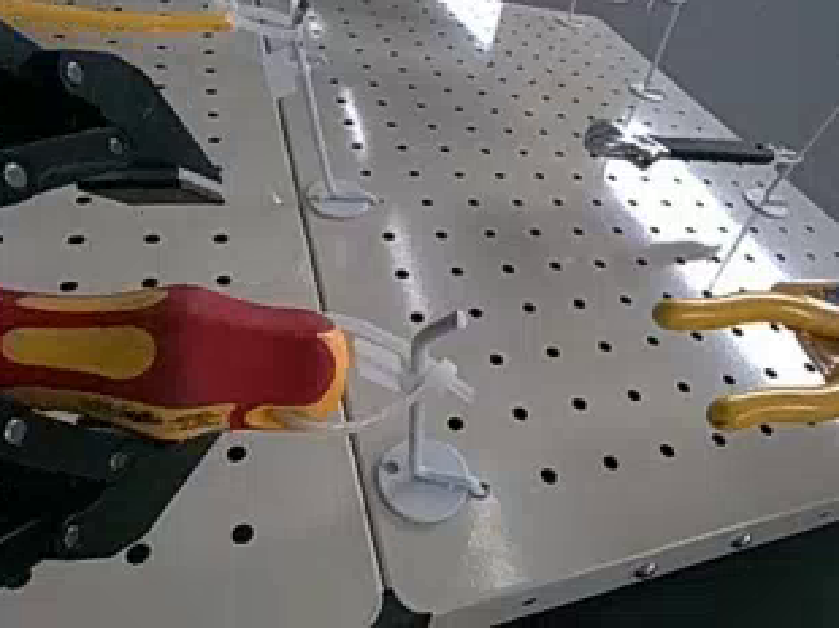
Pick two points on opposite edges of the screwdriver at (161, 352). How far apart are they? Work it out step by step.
Physical size ~ 3.0 cm
Edge pixels: (161, 288), (161, 437)
Size in the image = 437 - 288 = 149 px
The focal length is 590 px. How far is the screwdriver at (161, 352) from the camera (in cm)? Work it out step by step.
Distance from the camera = focal length * physical size / size in the image = 590 * 3.0 / 149 = 11.9 cm
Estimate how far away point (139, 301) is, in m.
0.118
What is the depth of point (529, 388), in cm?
25.5
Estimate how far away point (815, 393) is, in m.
0.200
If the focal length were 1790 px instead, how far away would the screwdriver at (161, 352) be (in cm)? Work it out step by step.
Distance from the camera = focal length * physical size / size in the image = 1790 * 3.0 / 149 = 36.0 cm
